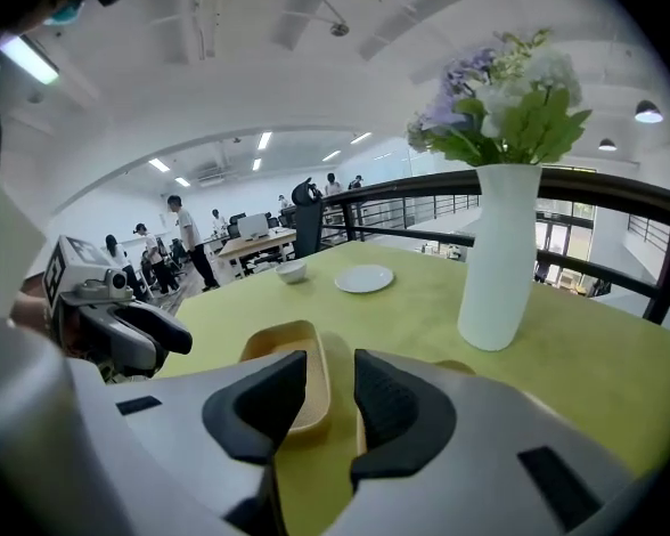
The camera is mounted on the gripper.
Euclidean distance the surface at (240, 302) to the small bowl at (292, 271) - 17.4 centimetres
the surface at (251, 180) camera depth - 443.8 centimetres
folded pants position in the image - can't see any folded pants
